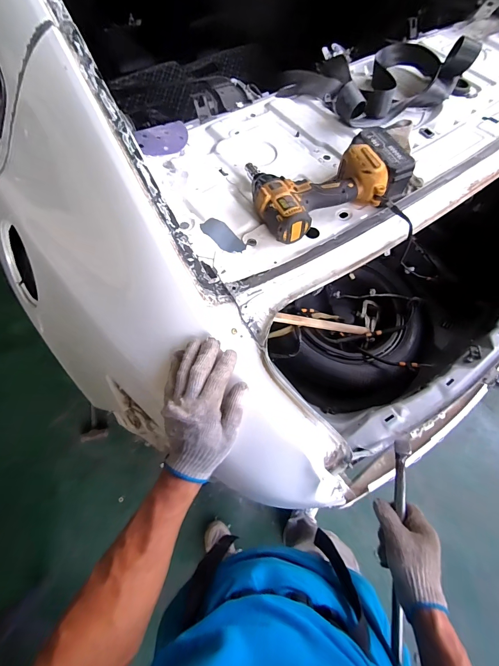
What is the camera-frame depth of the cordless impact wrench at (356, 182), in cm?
49.8
